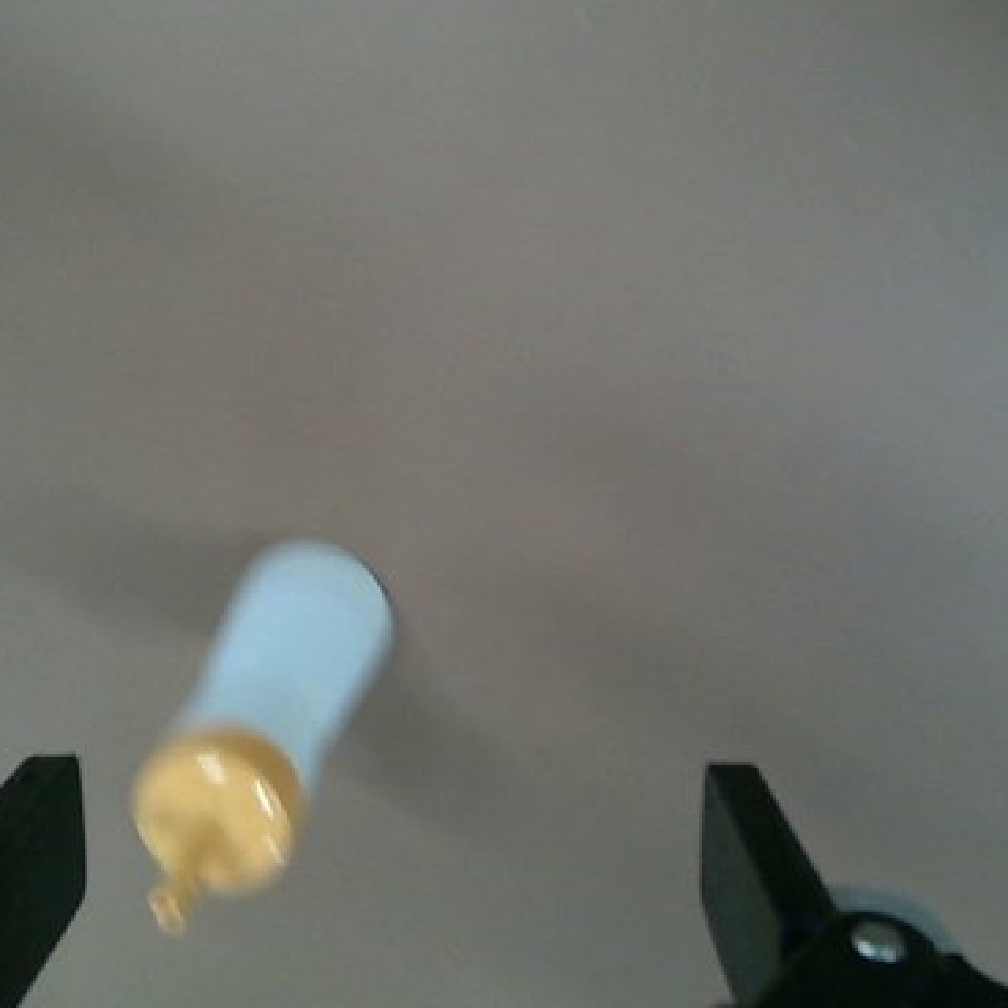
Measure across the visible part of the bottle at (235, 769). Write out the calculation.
Real size ≈ 17.5 cm
Opposite edges: (161, 928), (340, 550)
Apparent size = √((340 − 161)² + (928 − 550)²) = 418 px
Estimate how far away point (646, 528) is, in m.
0.472
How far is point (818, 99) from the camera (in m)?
0.418
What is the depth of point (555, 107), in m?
0.428
